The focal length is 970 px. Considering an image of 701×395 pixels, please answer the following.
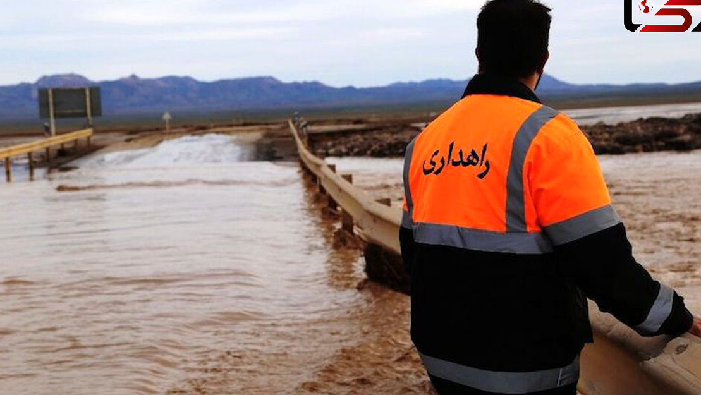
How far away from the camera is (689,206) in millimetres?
13041

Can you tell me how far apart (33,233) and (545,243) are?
33.5 feet

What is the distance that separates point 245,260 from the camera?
928 cm

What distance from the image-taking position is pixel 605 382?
3268 mm

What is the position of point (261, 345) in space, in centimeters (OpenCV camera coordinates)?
(-56, 94, 612)

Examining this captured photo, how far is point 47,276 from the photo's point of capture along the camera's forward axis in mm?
8619

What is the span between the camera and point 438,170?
274 centimetres

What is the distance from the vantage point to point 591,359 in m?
3.40

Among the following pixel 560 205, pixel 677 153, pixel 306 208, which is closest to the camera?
pixel 560 205

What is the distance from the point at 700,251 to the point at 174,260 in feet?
16.6

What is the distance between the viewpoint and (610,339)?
3180mm

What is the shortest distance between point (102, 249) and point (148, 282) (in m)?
2.20

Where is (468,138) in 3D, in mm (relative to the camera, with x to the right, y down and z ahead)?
(327, -165, 2695)

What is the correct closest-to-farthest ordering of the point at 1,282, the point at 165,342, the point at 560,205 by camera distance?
1. the point at 560,205
2. the point at 165,342
3. the point at 1,282

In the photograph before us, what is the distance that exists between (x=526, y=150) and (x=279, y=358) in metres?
3.53

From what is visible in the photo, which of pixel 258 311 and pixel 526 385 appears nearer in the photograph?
pixel 526 385

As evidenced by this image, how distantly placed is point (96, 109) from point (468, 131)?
3748 centimetres

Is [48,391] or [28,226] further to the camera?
[28,226]

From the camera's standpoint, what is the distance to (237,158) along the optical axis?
86.6ft

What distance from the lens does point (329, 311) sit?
277 inches

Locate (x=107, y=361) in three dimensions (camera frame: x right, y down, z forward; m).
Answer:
(-1.44, 0.98, 5.75)

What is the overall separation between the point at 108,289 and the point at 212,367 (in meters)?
2.62

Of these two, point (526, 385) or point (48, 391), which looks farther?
point (48, 391)
